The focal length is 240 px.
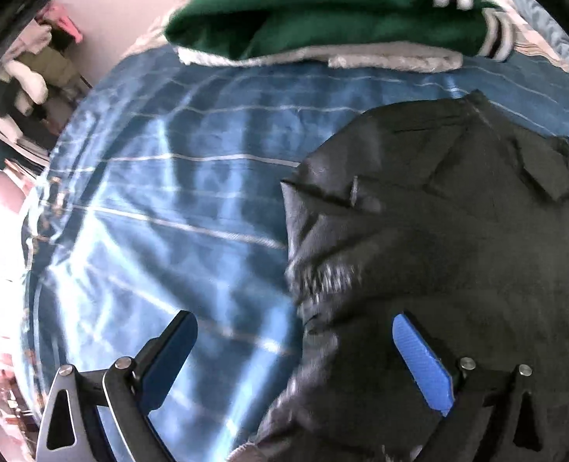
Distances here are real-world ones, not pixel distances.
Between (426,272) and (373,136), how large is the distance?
10.6cm

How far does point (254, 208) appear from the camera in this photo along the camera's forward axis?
17.3cm

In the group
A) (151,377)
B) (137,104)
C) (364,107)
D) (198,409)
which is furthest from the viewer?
(137,104)

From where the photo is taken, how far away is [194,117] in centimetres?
22.1

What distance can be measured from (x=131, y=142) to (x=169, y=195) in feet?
0.408

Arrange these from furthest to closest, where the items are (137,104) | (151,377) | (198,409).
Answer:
1. (137,104)
2. (198,409)
3. (151,377)

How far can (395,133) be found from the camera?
0.161m

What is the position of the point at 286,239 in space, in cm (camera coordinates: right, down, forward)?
(0.1, 0.5, 16.2)

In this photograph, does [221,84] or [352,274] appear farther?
[221,84]

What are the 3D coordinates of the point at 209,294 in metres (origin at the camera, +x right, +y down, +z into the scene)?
(-0.052, 0.043, 0.156)

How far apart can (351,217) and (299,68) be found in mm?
196

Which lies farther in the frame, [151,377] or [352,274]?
[352,274]

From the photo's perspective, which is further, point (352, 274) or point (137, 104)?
point (137, 104)

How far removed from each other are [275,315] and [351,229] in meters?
0.070

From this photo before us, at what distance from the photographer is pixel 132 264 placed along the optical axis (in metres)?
0.178

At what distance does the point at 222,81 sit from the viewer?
0.239 meters

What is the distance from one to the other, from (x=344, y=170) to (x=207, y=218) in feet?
0.348

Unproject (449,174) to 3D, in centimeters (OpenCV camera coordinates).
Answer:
(12.3, -4.4, 14.6)

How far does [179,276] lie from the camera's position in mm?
165

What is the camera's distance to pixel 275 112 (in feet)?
0.668

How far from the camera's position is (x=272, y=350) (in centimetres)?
13.4

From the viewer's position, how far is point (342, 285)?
12.9 centimetres

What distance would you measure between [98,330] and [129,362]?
0.558ft
